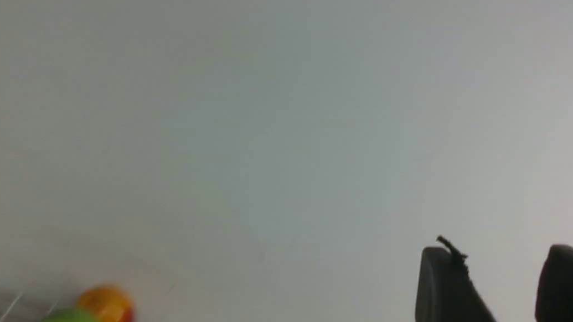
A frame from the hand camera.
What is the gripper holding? The gripper doesn't appear to be holding anything.
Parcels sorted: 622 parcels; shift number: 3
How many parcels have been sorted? 622 parcels have been sorted.
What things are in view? A pale grey surface, a rounded orange object, a green object and two dark gripper fingertips.
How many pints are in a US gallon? There are 8 pints in a US gallon.
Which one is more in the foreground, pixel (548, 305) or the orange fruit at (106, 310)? Pixel (548, 305).
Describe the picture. A mostly blank, pale grey surface fills the view, with blurry orange and green objects at the lower left and dark gripper fingers at the lower right.
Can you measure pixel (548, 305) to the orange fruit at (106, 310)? 50.5 cm.
